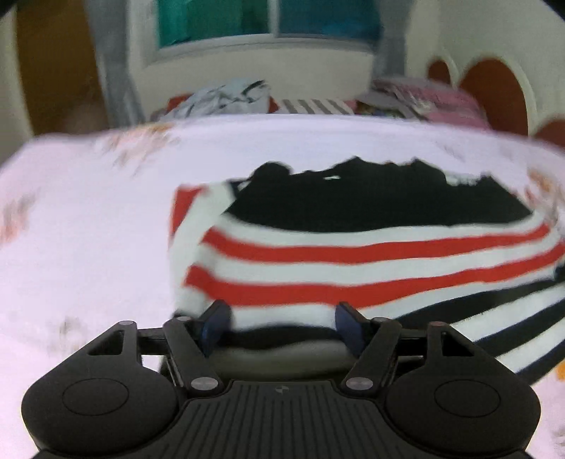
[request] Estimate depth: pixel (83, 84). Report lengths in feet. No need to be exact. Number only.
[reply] 4
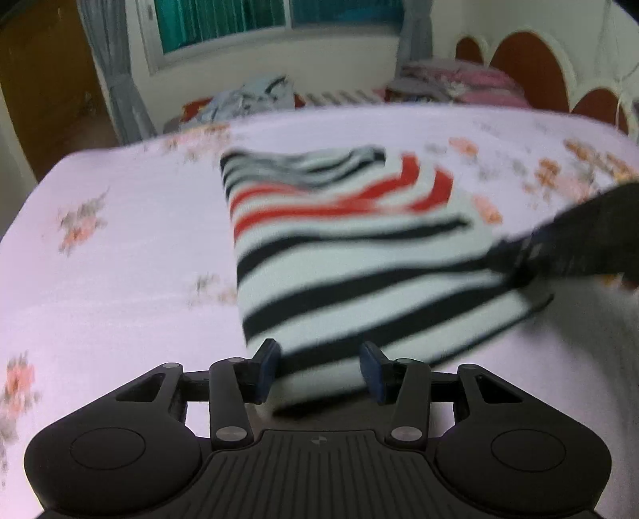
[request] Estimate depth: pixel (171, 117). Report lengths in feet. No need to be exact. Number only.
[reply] 5
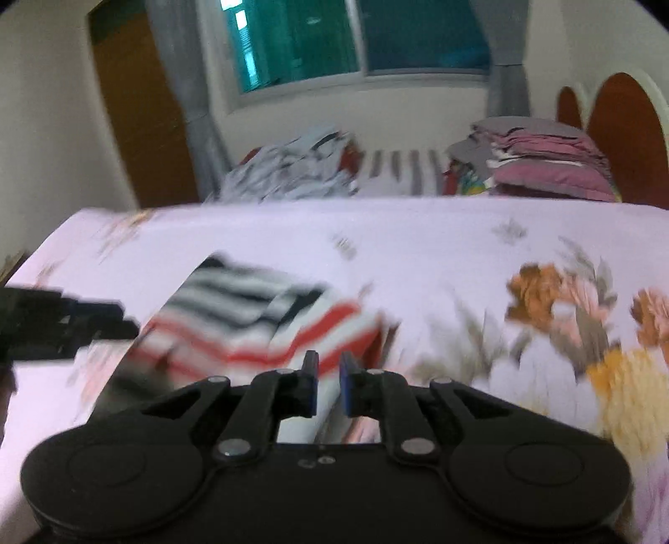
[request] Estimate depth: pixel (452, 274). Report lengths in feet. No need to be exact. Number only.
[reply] 1
